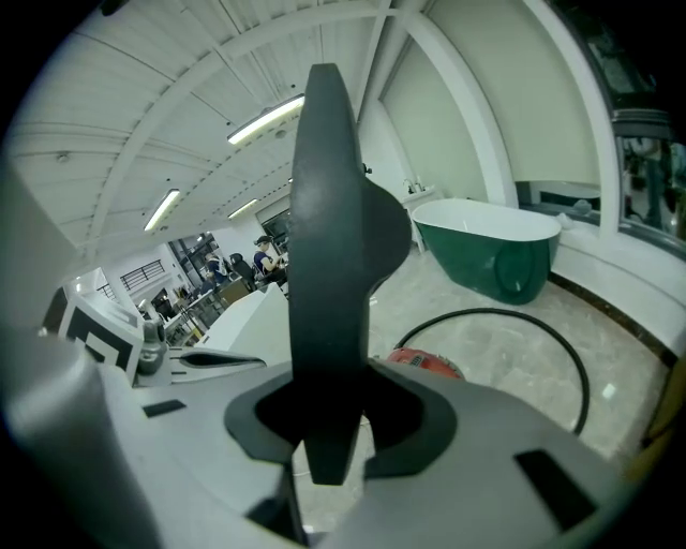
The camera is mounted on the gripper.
Please report the distance between the lens and pixel column 443, row 330.
(A) 173.8 cm
(B) 97.4 cm
B

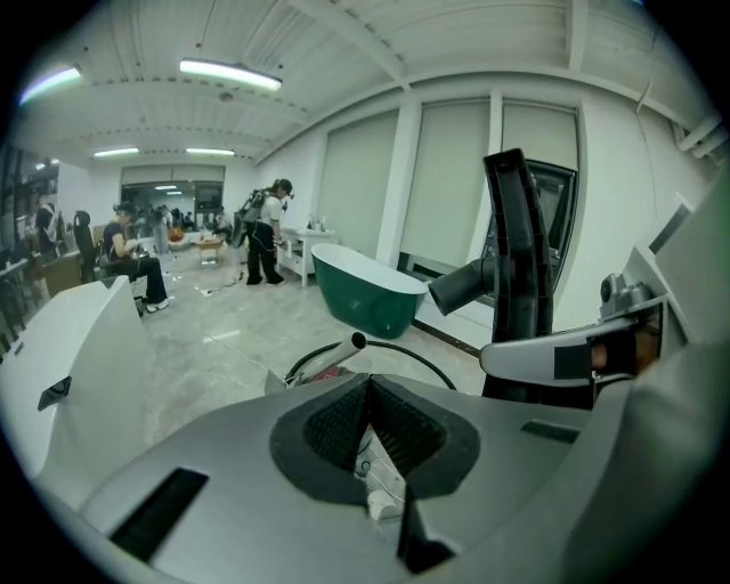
Please report the distance between the lens and pixel column 483, row 232.
(A) 65.2 cm
(B) 125.9 cm
(C) 243.1 cm
B

